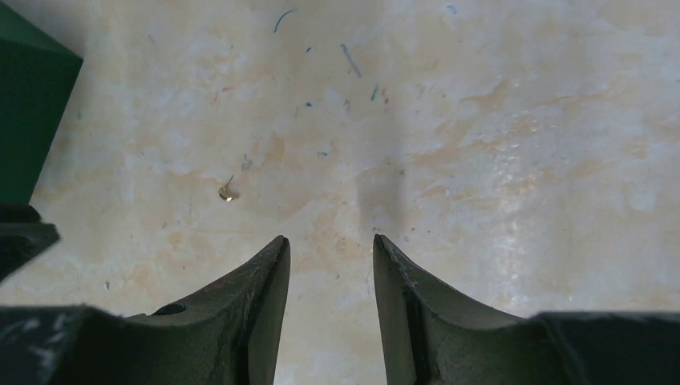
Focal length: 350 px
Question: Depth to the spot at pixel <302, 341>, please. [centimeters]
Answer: 25.4 centimeters

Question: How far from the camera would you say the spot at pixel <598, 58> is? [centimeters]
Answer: 18.8 centimeters

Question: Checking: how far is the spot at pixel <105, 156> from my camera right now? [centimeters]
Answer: 27.7 centimeters

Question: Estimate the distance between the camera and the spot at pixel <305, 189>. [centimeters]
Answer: 23.9 centimeters

